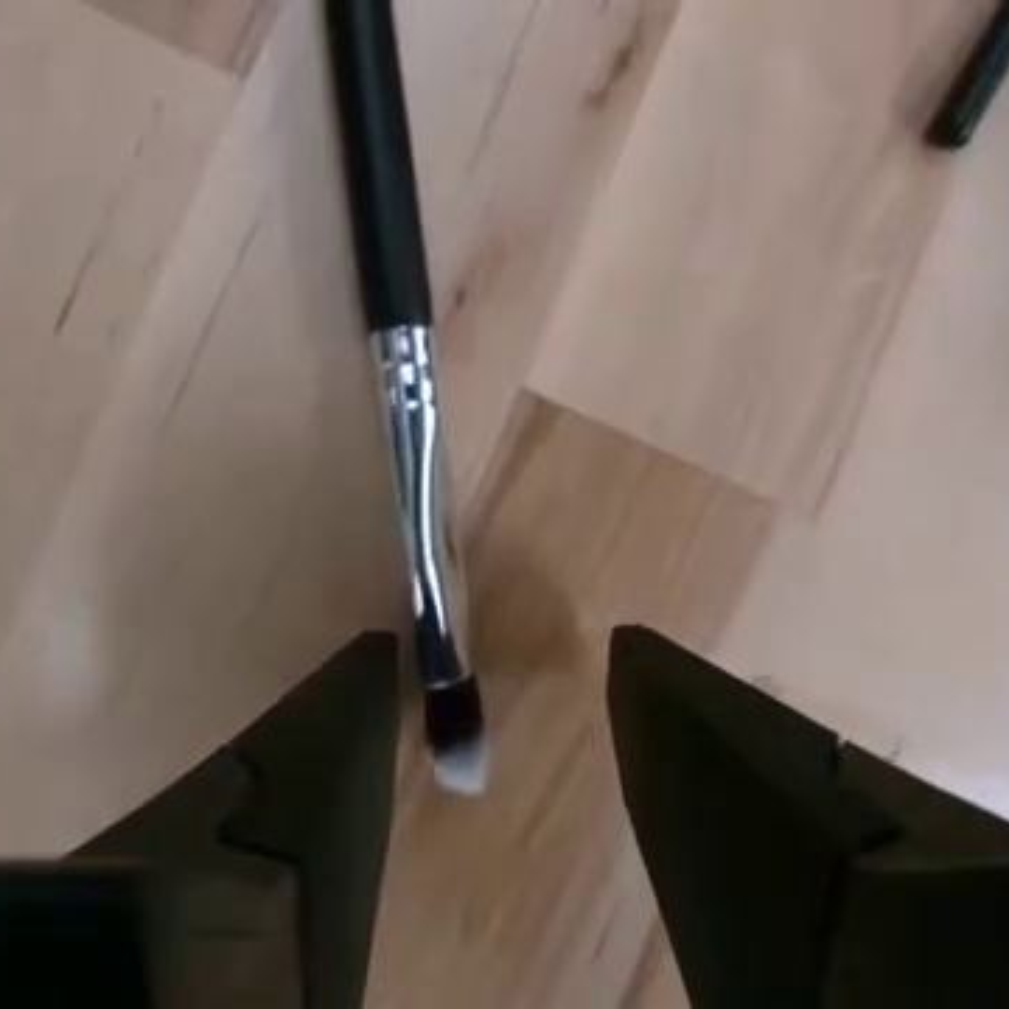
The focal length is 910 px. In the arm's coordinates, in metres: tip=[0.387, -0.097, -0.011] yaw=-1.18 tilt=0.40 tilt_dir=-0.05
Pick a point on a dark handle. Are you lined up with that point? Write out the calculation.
Dark handle: at (365, 54)
Where the gripper would land: (517, 658)
Gap right in the image: about -0.019 m
Gap up in the image: about 0.067 m
Image right, in the arm's axes = (cos(yaw), sin(yaw)) = (cos(-1.18), sin(-1.18)) = (0.381, -0.925)
Image up, in the arm's axes = (-sin(yaw), cos(yaw)) = (0.925, 0.381)
Move = gap right * image right + gap up * image up = -0.019 * (0.381, -0.925) + 0.067 * (0.925, 0.381) = (0.055, 0.043) m
New position = tip + move = (0.387, -0.097) + (0.055, 0.043) = (0.442, -0.054) m
Distance to move = sqrt(0.055^2 + 0.043^2) = 0.070 m
Lined up (within 0.02 m)? 0.070 >= 0.02, so no
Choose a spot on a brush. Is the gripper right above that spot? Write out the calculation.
Brush: at (416, 477)
Where the gripper would land: (517, 658)
Gap right in the image: about -0.013 m
Gap up in the image: about 0.021 m
Image right, in the arm's axes = (cos(yaw), sin(yaw)) = (cos(-1.18), sin(-1.18)) = (0.381, -0.925)
Image up, in the arm's axes = (-sin(yaw), cos(yaw)) = (0.925, 0.381)
Move = gap right * image right + gap up * image up = -0.013 * (0.381, -0.925) + 0.021 * (0.925, 0.381) = (0.014, 0.020) m
New position = tip + move = (0.387, -0.097) + (0.014, 0.020) = (0.401, -0.077) m
Distance to move = sqrt(0.014^2 + 0.020^2) = 0.024 m
Lined up (within 0.02 m)? 0.024 >= 0.02, so no
